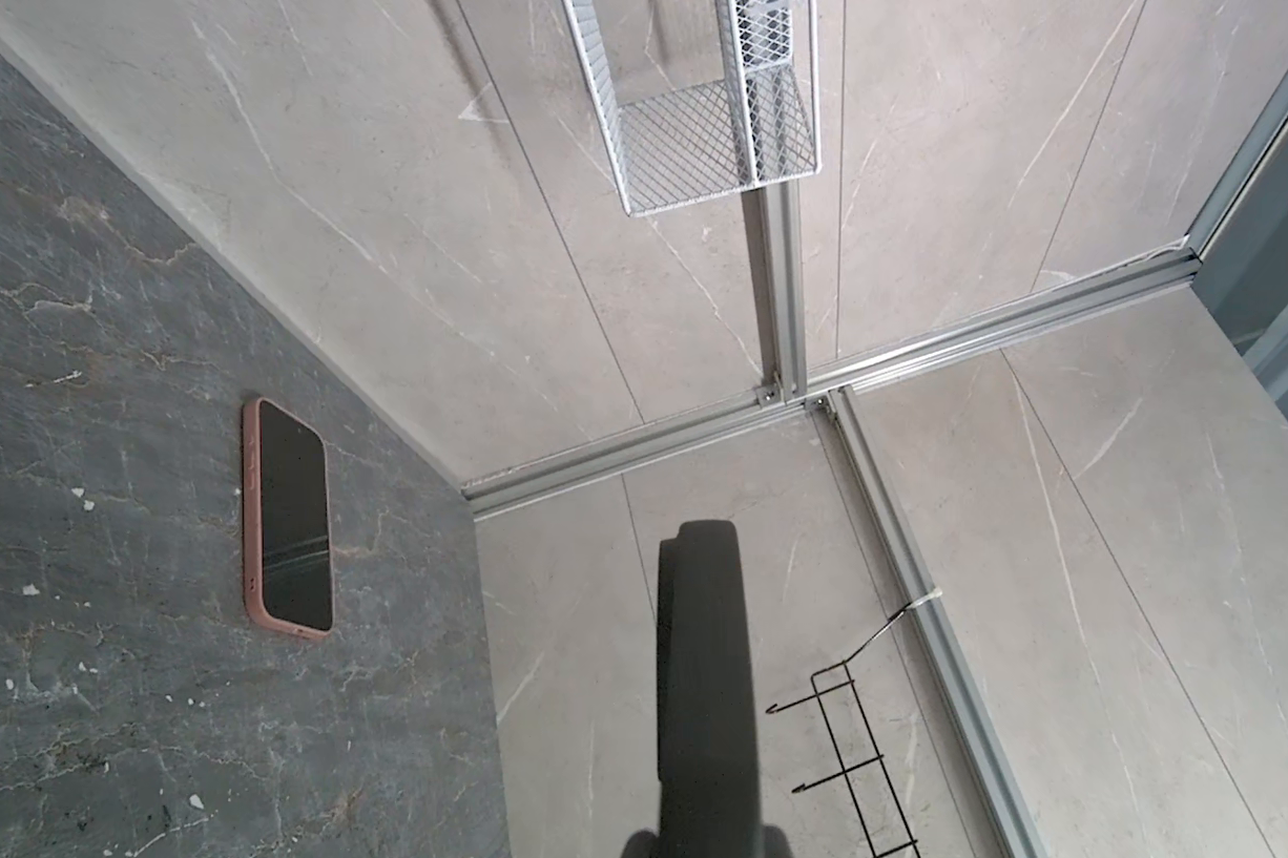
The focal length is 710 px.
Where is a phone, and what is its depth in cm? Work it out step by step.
Position in the image: (286, 509)
Edge pixels: (283, 410), (289, 632)
Apparent size = √((289 - 283)² + (632 - 410)²) = 222 px
Real size ≈ 15.0 cm
Depth = focal length · real size / apparent size = 710 · 15.0 / 222 = 48.0 cm
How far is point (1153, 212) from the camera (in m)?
0.814
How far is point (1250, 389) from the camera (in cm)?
82.1
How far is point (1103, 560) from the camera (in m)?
0.772
